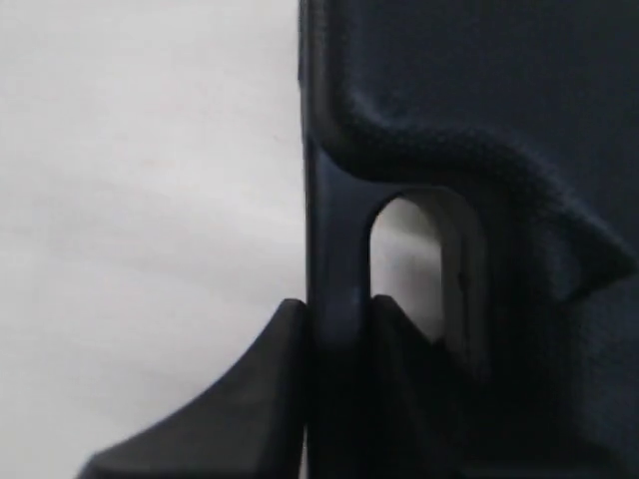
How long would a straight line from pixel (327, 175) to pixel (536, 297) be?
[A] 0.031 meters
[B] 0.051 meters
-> B
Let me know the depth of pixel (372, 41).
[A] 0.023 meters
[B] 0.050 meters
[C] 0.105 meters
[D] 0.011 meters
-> C
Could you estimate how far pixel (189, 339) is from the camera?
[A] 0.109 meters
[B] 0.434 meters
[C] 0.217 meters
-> C
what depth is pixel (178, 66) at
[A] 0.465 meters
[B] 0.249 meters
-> B
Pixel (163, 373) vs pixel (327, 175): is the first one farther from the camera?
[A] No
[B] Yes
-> B
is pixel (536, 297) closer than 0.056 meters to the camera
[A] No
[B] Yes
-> A
